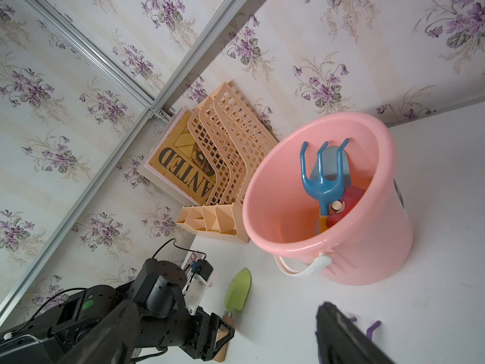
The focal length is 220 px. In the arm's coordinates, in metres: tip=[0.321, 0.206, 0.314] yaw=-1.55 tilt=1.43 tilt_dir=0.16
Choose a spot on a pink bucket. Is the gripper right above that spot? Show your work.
Pink bucket: at (377, 259)
Going straight down, the gripper lands: below the picture
Gap right in the picture ≈ 0.044 m
Gap up in the picture ≈ 0.130 m
Picture right, in the arm's axes = (cos(yaw), sin(yaw)) = (cos(-1.55), sin(-1.55)) = (0.021, -1.000)
Picture up, in the arm's axes = (-sin(yaw), cos(yaw)) = (1.000, 0.021)
Move = gap right × picture right + gap up × picture up = 0.044 × (0.021, -1.000) + 0.130 × (1.000, 0.021) = (0.131, -0.041) m
Goal = tip + move = (0.321, 0.206) + (0.131, -0.041) = (0.452, 0.165) m
Length of the move = √(0.131² + (-0.041)²) = 0.137 m
Lined up (within 0.02 m)? 0.137 ≥ 0.02, so no
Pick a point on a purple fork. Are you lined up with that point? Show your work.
Purple fork: at (375, 325)
Going straight down, the gripper lands: below the picture
Gap right in the picture ≈ -0.006 m
Gap up in the picture ≈ 0.084 m
Picture right, in the arm's axes = (cos(yaw), sin(yaw)) = (cos(-1.55), sin(-1.55)) = (0.021, -1.000)
Picture up, in the arm's axes = (-sin(yaw), cos(yaw)) = (1.000, 0.021)
Move = gap right × picture right + gap up × picture up = -0.006 × (0.021, -1.000) + 0.084 × (1.000, 0.021) = (0.084, 0.008) m
Goal = tip + move = (0.321, 0.206) + (0.084, 0.008) = (0.405, 0.214) m
Length of the move = √(0.084² + 0.008²) = 0.084 m
Lined up (within 0.02 m)? 0.084 ≥ 0.02, so no
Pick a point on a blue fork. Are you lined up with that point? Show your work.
Blue fork: at (319, 186)
Going straight down, the gripper lands: below the picture
Gap right in the picture ≈ 0.031 m
Gap up in the picture ≈ 0.243 m
Picture right, in the arm's axes = (cos(yaw), sin(yaw)) = (cos(-1.55), sin(-1.55)) = (0.021, -1.000)
Picture up, in the arm's axes = (-sin(yaw), cos(yaw)) = (1.000, 0.021)
Move = gap right × picture right + gap up × picture up = 0.031 × (0.021, -1.000) + 0.243 × (1.000, 0.021) = (0.244, -0.026) m
Goal = tip + move = (0.321, 0.206) + (0.244, -0.026) = (0.565, 0.180) m
Length of the move = √(0.244² + (-0.026)²) = 0.245 m
Lined up (within 0.02 m)? 0.245 ≥ 0.02, so no
